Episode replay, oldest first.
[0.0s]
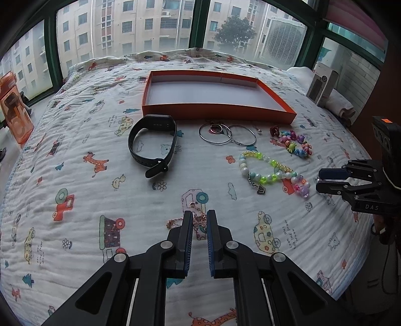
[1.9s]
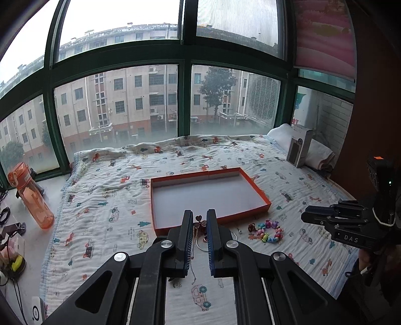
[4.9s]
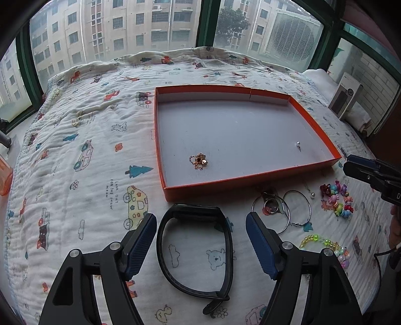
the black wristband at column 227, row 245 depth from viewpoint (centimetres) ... 12.8
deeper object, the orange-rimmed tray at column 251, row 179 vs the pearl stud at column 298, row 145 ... pearl stud
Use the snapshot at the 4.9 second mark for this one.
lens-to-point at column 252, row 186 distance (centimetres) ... 17.2
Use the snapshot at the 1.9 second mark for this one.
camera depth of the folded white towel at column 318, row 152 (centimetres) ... 58.7
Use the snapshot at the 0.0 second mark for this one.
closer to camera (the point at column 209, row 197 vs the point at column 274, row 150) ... point at column 209, row 197
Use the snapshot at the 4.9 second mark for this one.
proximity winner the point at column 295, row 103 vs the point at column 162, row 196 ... point at column 162, row 196
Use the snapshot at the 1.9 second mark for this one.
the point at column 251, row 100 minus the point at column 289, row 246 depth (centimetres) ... 44.8
